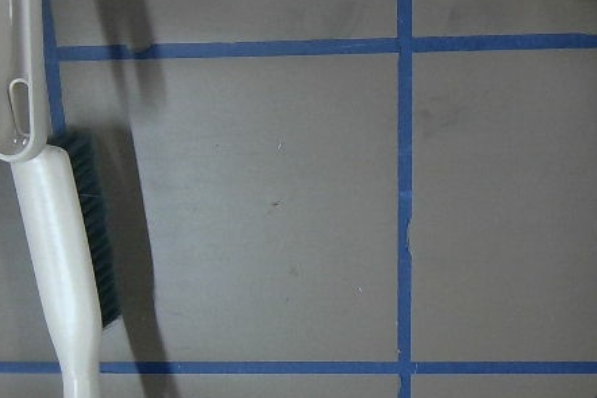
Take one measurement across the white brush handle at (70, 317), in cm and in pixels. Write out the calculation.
Real size ≈ 3.6 cm
Opposite edges: (46, 322), (99, 312)
Size in pixels = √((99 - 46)² + (322 - 312)²) = 54 px
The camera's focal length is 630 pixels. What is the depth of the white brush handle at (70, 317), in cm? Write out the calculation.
Depth = focal length · real size / size in pixels = 630 · 3.6 / 54 = 42.0 cm
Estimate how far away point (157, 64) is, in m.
0.428
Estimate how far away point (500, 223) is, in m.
0.442
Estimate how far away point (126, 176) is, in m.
0.447
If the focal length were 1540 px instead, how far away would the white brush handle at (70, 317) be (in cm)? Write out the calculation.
Depth = focal length · real size / size in pixels = 1540 · 3.6 / 54 = 102.7 cm
